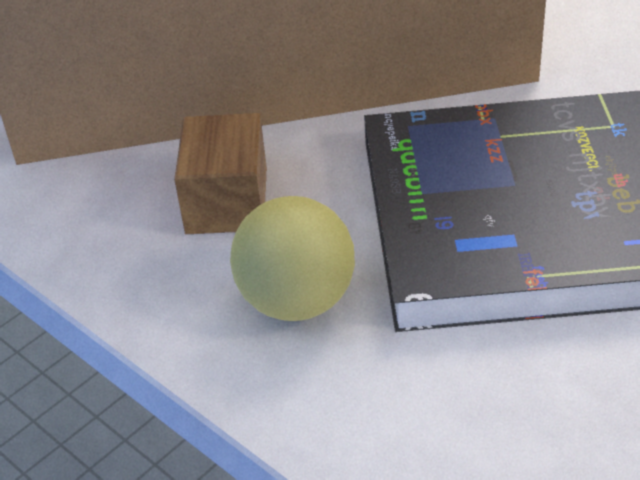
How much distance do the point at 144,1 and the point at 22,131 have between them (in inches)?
4.04

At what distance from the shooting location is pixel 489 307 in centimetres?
50.6

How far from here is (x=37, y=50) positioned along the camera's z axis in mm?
574

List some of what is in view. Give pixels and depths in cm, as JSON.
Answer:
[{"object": "block", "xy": [220, 171], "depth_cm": 54.2}]

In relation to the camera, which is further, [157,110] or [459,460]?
[157,110]

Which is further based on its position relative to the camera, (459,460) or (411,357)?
(411,357)

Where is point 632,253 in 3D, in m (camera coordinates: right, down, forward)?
(0.143, 0.006, 0.511)

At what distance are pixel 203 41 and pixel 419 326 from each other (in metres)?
0.195

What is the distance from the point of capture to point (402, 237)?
528 mm

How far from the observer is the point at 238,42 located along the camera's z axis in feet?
1.944

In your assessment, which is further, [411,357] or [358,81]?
[358,81]

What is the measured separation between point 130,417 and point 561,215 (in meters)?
1.028

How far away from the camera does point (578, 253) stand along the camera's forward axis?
0.513 metres

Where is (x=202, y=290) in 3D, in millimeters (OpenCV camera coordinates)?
(-57, 24, 538)

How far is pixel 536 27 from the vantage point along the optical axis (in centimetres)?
62.1

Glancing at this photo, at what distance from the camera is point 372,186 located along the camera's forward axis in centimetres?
58.6

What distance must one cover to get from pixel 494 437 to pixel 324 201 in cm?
17.0

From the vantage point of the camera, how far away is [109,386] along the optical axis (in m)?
1.504
